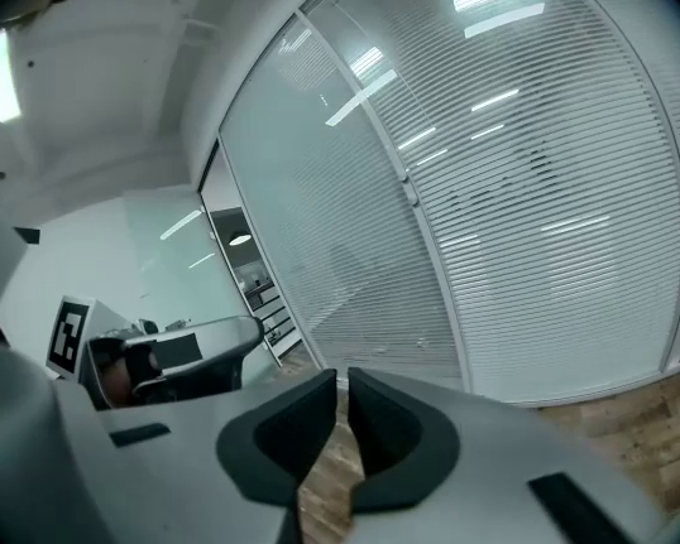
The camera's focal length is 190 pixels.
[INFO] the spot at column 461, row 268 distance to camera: 29 inches
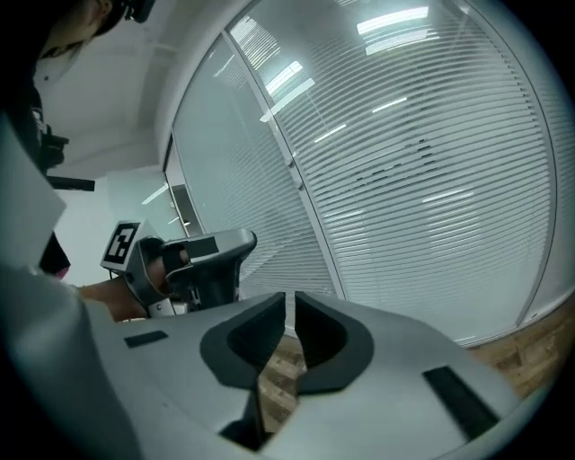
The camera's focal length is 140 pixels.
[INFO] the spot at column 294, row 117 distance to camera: 19 inches
